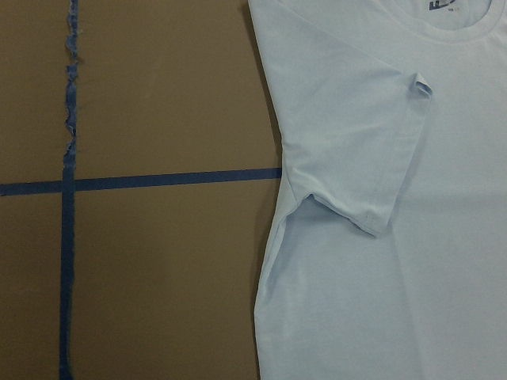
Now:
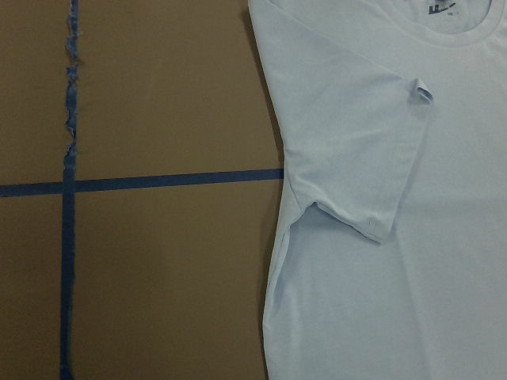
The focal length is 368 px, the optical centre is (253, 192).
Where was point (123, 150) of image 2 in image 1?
[123, 147]
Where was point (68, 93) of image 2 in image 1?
[68, 92]
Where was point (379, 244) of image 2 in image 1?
[375, 237]
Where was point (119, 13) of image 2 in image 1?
[117, 11]
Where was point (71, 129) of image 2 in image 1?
[71, 127]
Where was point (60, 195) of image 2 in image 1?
[60, 194]
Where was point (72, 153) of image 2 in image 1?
[72, 152]
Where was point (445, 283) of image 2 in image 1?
[443, 276]
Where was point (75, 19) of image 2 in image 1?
[75, 17]
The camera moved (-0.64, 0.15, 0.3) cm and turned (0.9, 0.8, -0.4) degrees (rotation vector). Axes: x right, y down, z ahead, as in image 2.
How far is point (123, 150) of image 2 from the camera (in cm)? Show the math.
Same point in image 1: (123, 147)
Lens distortion: small
Without the rotation = (123, 147) rotated by (-0.9, -0.8, 0.4) degrees = (118, 152)
Parallax in x = 118 - 123 = -5 px, too small to triangulate
Depth ≈ 31.9 cm
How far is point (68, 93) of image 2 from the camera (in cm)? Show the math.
Same point in image 1: (68, 92)
Lens distortion: small
Without the rotation = (68, 92) rotated by (-0.9, -0.8, 0.4) degrees = (63, 96)
Parallax in x = 63 - 68 = -5 px, too small to triangulate
Depth ≈ 32.4 cm
